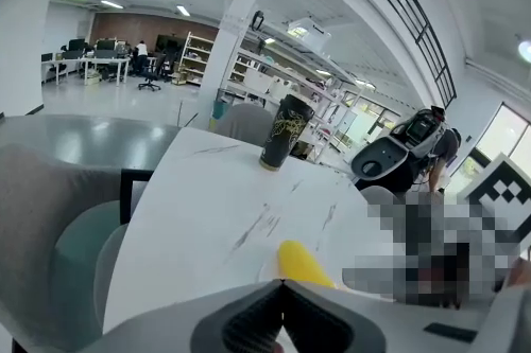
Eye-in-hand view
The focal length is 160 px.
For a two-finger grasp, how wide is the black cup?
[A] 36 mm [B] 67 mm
[B]
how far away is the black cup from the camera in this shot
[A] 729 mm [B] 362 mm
[B]
